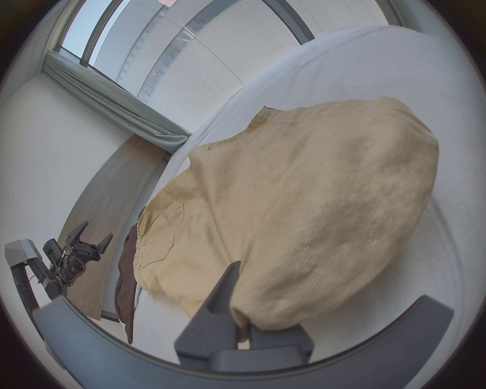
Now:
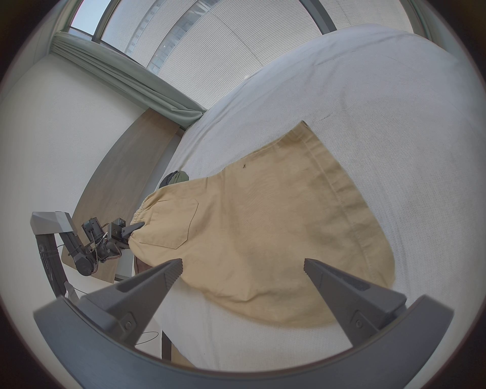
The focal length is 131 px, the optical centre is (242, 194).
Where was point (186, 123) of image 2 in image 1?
[172, 148]
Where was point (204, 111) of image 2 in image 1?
[189, 135]
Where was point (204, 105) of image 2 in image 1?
[189, 130]
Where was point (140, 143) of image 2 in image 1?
[124, 170]
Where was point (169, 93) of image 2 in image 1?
[153, 118]
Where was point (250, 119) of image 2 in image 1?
[228, 136]
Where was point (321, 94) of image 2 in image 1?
[310, 91]
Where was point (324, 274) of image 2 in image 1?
on the gripper
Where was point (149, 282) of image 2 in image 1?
on the gripper
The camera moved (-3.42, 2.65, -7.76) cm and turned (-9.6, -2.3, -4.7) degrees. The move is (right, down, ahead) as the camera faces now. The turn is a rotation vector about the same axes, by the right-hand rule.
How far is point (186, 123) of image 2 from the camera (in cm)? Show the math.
In image 1: (172, 148)
Lens distortion: too large to triangulate
Depth ~ 114.0 cm
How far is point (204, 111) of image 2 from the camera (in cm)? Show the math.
In image 1: (189, 135)
Lens distortion: too large to triangulate
Depth ~ 111.3 cm
